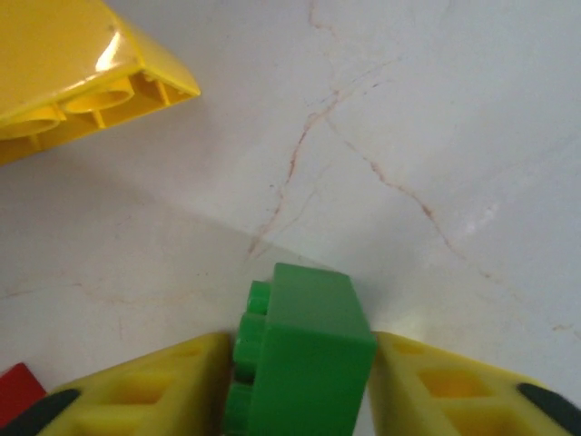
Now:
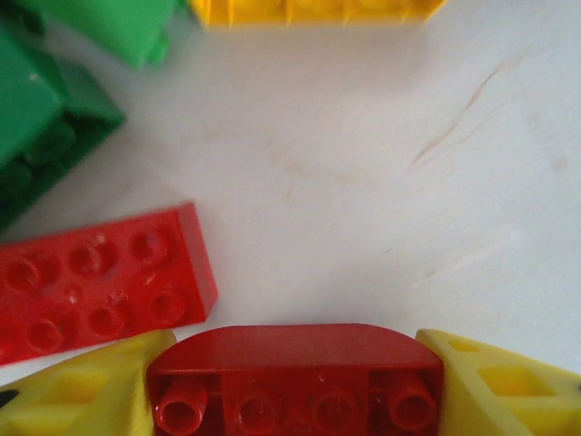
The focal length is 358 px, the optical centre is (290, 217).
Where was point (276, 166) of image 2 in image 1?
[95, 305]
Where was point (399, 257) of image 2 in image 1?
hidden
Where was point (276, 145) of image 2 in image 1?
[86, 283]
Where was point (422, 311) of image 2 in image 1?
hidden
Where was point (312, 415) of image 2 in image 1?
out of view
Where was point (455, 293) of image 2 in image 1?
hidden
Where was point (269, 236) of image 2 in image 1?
hidden
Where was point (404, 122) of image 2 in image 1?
[218, 217]
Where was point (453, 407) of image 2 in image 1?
on the gripper
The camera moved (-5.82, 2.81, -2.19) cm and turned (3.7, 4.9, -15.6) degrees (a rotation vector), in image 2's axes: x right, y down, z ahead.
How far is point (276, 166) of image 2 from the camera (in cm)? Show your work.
In image 1: (95, 305)
Lens distortion: small
Without the rotation = (95, 305) rotated by (-3.7, -4.9, 15.6) degrees = (29, 271)
Parallax in x = 29 − 276 = -247 px
Pixels from centre = 29 − 290 = -261 px
Depth = (focal length × move right − pixels from centre × move ahead) / parallax = (358 × (-5.82) − (-261) × (-2.19)) / (-247) = (-2083.56 − 571.59) / (-247) = -2655.15 / (-247) = 10.7 cm
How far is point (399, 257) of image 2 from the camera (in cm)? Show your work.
In image 1: hidden, so can't triangulate
Depth by eye ≈ 11.2 cm
